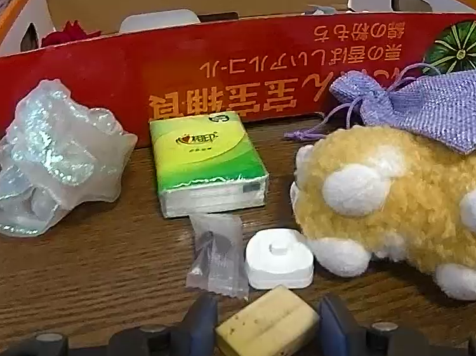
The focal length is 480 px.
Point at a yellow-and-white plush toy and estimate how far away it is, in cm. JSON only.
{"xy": [425, 204], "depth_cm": 16.4}
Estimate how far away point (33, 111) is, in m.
0.180
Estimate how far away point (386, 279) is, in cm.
19.2
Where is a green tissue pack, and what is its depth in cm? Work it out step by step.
Location: (206, 163)
Edge pixels: (155, 172), (262, 159)
Size in pixels = sqrt((262 - 155)^2 + (172 - 159)^2) = 108 px
Real size: about 5.1 cm
Depth = focal length * real size / size in pixels = 480 * 5.1 / 108 = 22.7 cm
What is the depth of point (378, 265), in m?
0.197
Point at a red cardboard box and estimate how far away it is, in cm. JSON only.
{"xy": [247, 71], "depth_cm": 25.5}
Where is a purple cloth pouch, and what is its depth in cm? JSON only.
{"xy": [469, 106], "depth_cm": 18.2}
